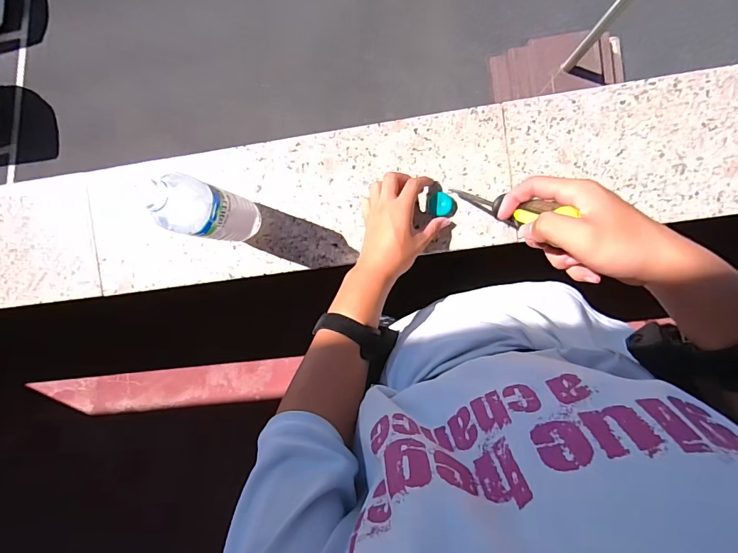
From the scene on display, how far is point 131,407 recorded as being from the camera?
4.739ft

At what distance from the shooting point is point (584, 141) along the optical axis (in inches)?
21.00

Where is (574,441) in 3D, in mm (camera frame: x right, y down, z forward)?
(122, 98, 241)

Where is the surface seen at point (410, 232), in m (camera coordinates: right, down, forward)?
(0.051, -0.054, 0.496)

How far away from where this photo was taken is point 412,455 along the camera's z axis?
0.263 m

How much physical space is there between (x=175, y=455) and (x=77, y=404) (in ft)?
2.236

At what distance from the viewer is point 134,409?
1438 mm

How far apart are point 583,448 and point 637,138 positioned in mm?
462

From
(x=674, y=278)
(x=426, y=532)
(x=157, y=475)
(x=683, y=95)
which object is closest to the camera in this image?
(x=426, y=532)

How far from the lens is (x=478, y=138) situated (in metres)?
0.544

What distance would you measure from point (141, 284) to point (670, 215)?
0.735 metres

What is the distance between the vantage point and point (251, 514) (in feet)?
1.043

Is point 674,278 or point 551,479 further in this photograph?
point 674,278

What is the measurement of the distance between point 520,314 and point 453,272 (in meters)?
0.248

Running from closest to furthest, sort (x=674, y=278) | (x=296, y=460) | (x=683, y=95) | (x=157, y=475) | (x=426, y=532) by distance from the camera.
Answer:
(x=426, y=532)
(x=674, y=278)
(x=296, y=460)
(x=683, y=95)
(x=157, y=475)

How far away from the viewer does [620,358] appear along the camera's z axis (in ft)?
1.162

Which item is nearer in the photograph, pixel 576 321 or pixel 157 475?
pixel 576 321

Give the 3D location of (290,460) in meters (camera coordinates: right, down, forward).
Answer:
(-0.067, 0.156, 0.345)

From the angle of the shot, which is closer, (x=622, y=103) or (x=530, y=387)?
(x=530, y=387)

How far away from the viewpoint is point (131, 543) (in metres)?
1.778

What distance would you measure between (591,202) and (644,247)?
51mm

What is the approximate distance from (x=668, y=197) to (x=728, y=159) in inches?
3.35

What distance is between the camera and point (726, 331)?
11.71 inches
